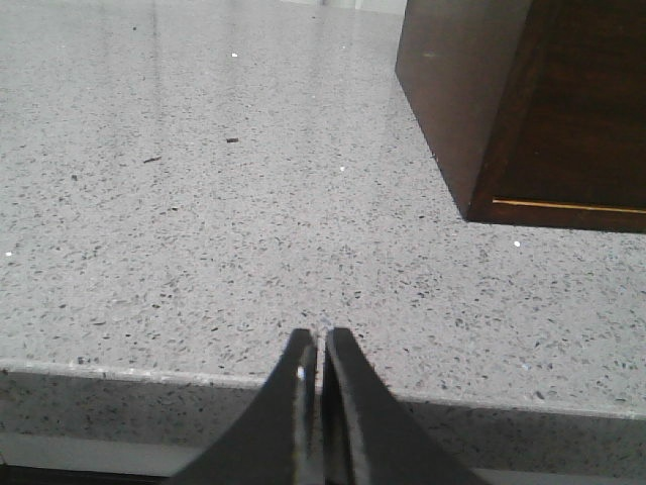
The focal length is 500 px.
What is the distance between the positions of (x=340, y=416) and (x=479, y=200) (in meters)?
0.195

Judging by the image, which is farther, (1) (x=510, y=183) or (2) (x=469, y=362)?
(1) (x=510, y=183)

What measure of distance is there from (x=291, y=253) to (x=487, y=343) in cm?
9.1

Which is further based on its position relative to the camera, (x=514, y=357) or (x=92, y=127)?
(x=92, y=127)

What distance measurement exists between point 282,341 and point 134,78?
0.291m

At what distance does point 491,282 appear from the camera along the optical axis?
22.4 cm

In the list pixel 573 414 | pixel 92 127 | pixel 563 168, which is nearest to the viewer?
pixel 573 414

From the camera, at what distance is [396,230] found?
0.821ft

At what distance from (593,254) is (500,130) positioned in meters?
0.080

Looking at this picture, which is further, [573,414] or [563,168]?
[563,168]

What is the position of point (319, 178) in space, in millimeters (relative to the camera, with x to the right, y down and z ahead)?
(-2, -25, 288)

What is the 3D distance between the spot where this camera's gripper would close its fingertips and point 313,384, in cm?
2.9

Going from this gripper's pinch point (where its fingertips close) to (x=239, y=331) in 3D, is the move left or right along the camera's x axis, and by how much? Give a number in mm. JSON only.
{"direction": "left", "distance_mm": 31}

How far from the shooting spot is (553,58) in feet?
0.698

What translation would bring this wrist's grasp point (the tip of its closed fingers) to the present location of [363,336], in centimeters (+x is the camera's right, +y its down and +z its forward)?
(1.6, 1.1, 7.4)

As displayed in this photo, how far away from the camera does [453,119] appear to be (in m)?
0.288

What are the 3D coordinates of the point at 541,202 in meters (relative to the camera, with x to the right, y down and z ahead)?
(0.112, -0.010, 0.256)

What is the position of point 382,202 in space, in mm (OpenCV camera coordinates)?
(32, -11, 272)

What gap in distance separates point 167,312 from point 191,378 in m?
0.033

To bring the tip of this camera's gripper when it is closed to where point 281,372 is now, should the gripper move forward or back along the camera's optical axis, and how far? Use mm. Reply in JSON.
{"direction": "back", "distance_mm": 26}

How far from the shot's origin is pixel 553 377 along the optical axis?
0.183 m

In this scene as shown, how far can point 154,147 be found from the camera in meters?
0.301

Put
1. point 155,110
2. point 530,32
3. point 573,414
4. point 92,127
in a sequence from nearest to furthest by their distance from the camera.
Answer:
1. point 573,414
2. point 530,32
3. point 92,127
4. point 155,110

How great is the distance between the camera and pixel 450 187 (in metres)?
0.286

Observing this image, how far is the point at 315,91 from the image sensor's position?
1.338 ft

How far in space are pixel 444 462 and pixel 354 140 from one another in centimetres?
28.3

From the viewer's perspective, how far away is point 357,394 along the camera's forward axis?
83 mm
